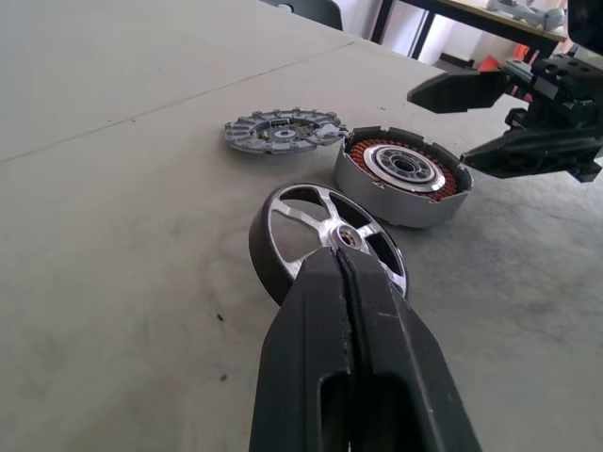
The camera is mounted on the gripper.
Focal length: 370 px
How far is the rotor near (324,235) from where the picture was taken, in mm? Its depth is about 167mm.
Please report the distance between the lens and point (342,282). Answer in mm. The camera is 76mm from point (342,282).
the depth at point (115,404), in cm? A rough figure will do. The depth is 13cm.
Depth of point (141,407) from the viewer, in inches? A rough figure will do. It's about 5in away.
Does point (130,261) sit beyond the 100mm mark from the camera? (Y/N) Y
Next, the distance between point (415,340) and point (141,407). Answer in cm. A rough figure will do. ~11cm
